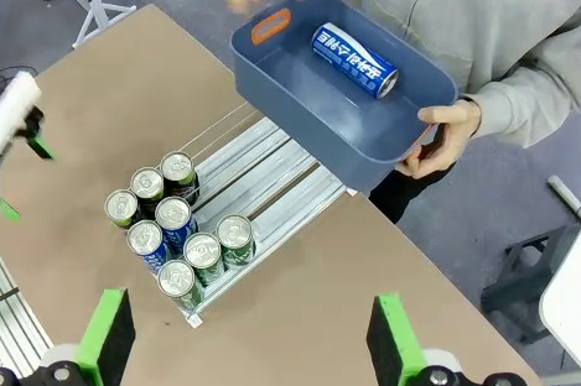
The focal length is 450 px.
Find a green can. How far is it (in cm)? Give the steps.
Position in the image: (177, 281)
Opposite edges: (171, 296), (193, 273)
Size in pixels = √((193 − 171)² + (296 − 273)²) = 32 px
True size ≈ 4.5 cm
Depth = focal length × true size / size in pixels = 450 × 4.5 / 32 = 63.3 cm
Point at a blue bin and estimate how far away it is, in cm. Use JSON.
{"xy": [312, 92], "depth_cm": 66.5}
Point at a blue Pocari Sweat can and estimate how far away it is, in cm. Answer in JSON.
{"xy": [373, 73], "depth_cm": 61.5}
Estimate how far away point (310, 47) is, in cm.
69.5
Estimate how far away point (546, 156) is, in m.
1.814
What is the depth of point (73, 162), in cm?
83.8
